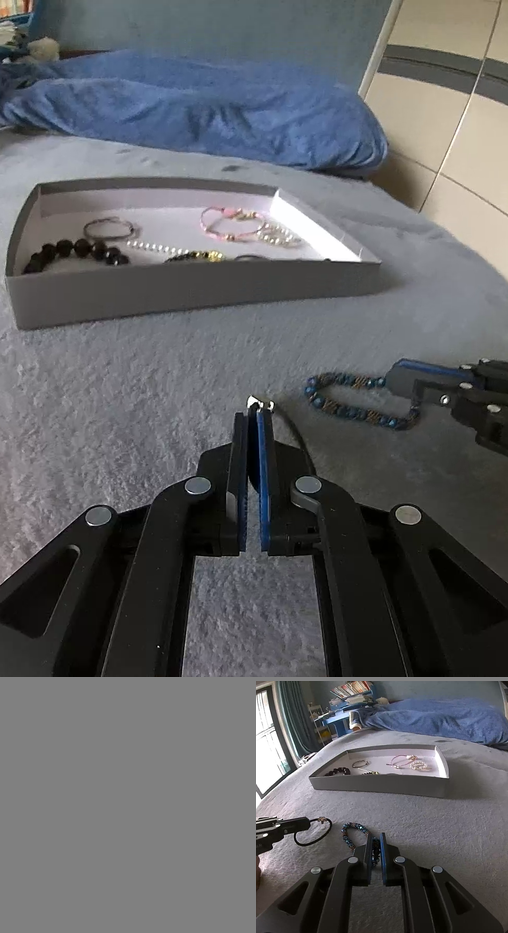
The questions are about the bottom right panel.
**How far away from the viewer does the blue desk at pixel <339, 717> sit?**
Somewhere near 117.0 centimeters.

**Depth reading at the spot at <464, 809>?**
It's 15.1 centimeters away.

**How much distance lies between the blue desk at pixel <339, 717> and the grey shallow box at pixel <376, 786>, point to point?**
The distance is about 158.6 centimeters.

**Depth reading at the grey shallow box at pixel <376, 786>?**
That's 20.0 centimeters.

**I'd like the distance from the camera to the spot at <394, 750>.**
Roughly 32.3 centimeters from the viewpoint.

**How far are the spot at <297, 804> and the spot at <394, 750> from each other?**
29.9 centimeters

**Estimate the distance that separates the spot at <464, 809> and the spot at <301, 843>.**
25.4 centimeters or so.

